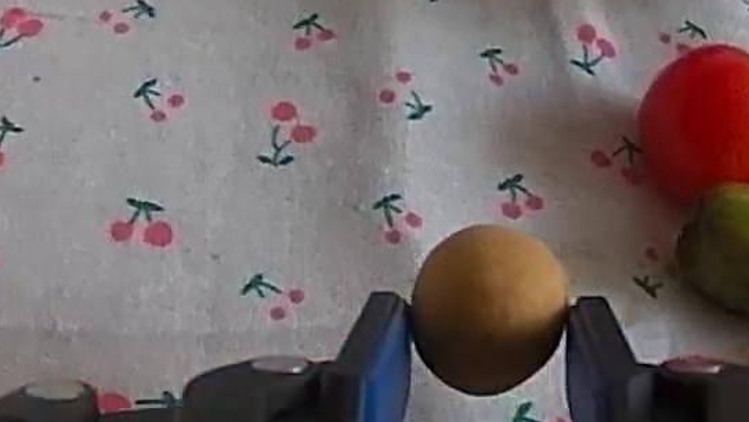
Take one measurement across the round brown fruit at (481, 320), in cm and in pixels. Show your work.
Actual size ≈ 2.5 cm
Endpoints: (453, 387), (520, 232)
Apparent size = √((520 − 453)² + (387 − 232)²) = 169 px
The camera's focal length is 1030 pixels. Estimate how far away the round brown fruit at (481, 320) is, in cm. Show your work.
Depth = focal length × actual size ÷ apparent size = 1030 × 2.5 ÷ 169 = 15.2 cm
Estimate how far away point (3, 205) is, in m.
0.209
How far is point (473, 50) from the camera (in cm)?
26.7
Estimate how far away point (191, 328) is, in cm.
20.0
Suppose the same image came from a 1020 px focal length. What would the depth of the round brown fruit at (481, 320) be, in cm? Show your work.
Depth = focal length × actual size ÷ apparent size = 1020 × 2.5 ÷ 169 = 15.1 cm
